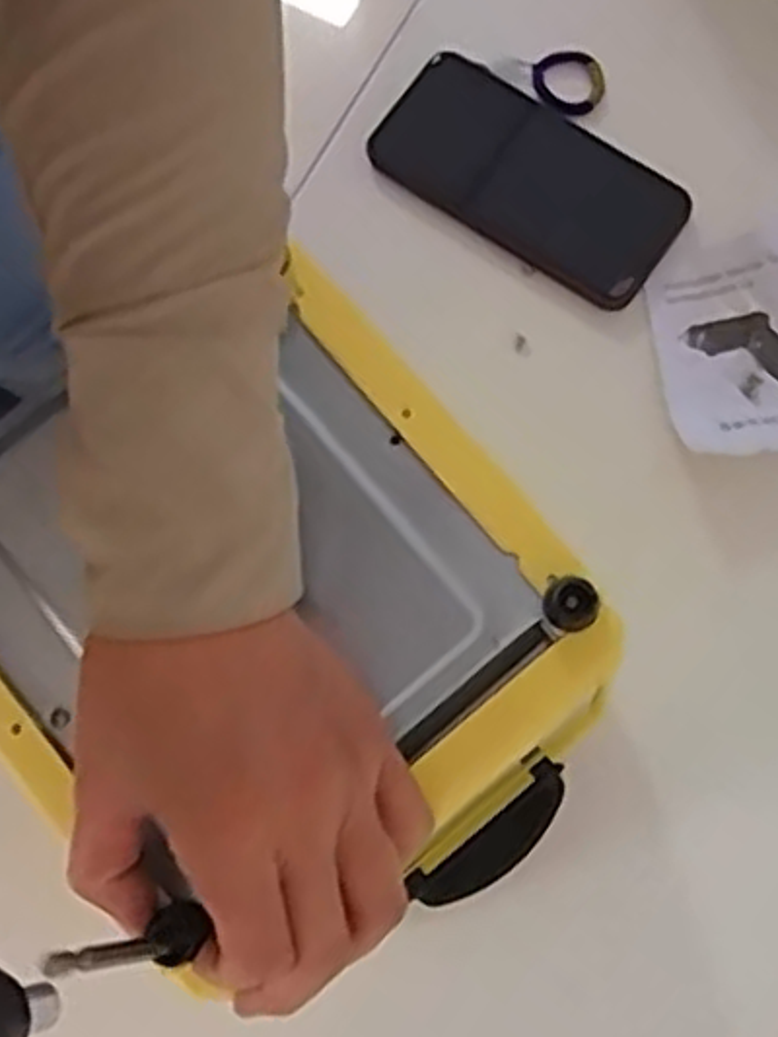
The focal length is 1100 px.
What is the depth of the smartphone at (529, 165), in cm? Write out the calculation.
Edges: (396, 101), (660, 261)
True size across the view ~ 16.1 cm
Size in pixels = sqrt((660 - 396)**2 + (261 - 101)**2) = 309 px
Depth = focal length * true size / size in pixels = 1100 * 16.1 / 309 = 57.3 cm
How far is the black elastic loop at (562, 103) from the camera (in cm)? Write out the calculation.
Edges: (531, 84), (605, 84)
True size across the view ~ 4.0 cm
Size in pixels = 605 - 531 = 74 px
Depth = focal length * true size / size in pixels = 1100 * 4.0 / 74 = 59.5 cm
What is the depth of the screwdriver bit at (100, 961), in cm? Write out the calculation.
Edges: (38, 968), (161, 946)
True size across the view ~ 3.6 cm
Size in pixels = sqrt((161 - 38)**2 + (968 - 946)**2) = 125 px
Depth = focal length * true size / size in pixels = 1100 * 3.6 / 125 = 31.7 cm
